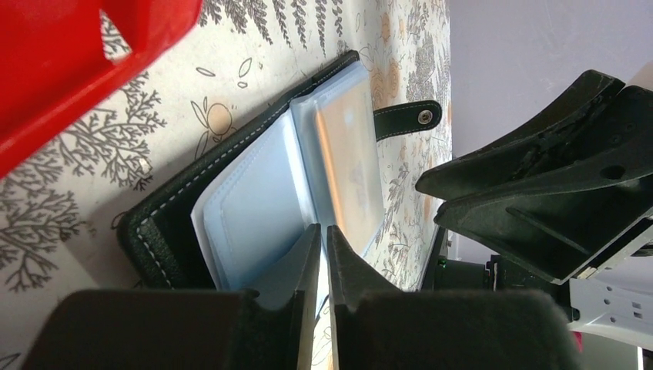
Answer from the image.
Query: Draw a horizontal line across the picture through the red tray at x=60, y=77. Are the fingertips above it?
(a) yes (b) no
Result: b
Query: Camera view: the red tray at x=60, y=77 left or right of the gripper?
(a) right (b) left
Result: b
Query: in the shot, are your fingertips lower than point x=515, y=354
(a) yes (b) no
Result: b
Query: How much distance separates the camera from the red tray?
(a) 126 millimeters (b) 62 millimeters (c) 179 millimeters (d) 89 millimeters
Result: b
